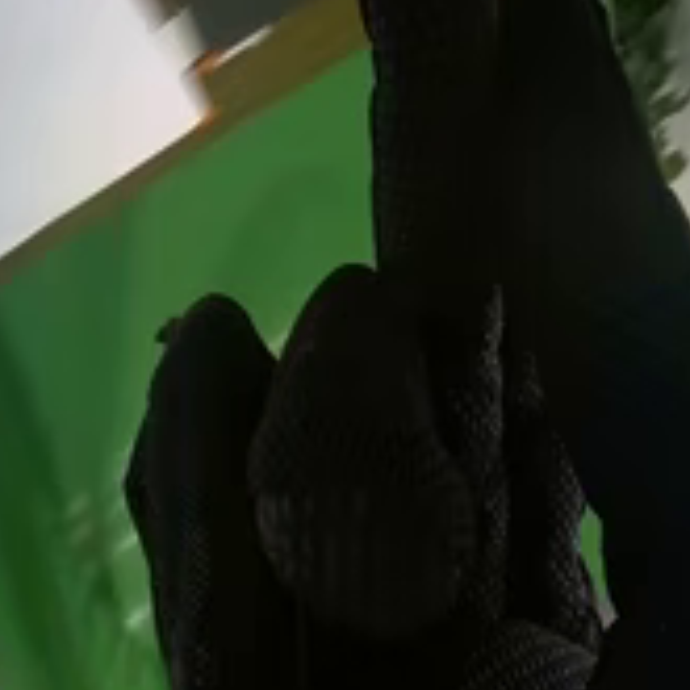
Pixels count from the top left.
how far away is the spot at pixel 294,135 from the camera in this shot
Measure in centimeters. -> 126.1
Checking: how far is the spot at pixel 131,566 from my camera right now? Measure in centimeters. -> 134.3
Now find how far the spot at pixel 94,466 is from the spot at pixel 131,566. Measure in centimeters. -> 18.3
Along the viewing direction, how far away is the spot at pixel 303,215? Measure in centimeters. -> 128.4
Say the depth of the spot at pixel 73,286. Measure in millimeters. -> 1270
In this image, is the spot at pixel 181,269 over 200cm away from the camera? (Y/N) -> N
